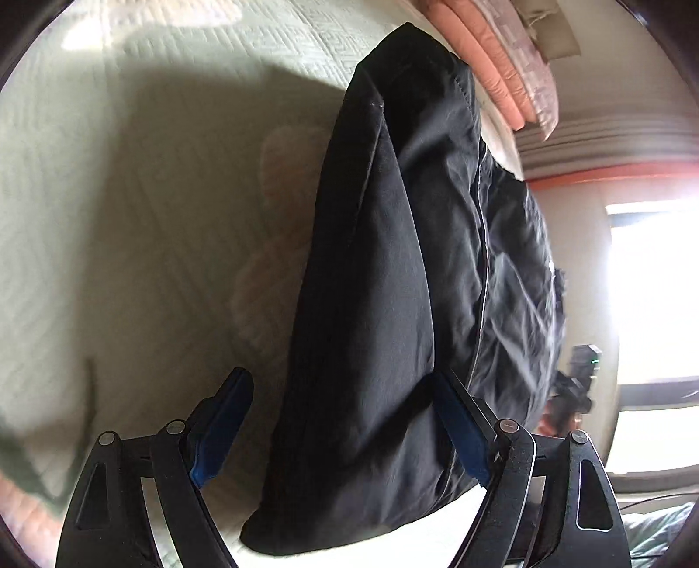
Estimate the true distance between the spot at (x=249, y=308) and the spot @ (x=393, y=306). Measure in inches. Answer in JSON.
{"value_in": 2.2}
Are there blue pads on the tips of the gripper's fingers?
Yes, the gripper's fingertips have dark blue pads.
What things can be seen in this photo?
A black garment, a patterned bedspread, pink and orange cushions or folded bedding, a bright window-like area, and gripper fingers
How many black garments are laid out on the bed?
One
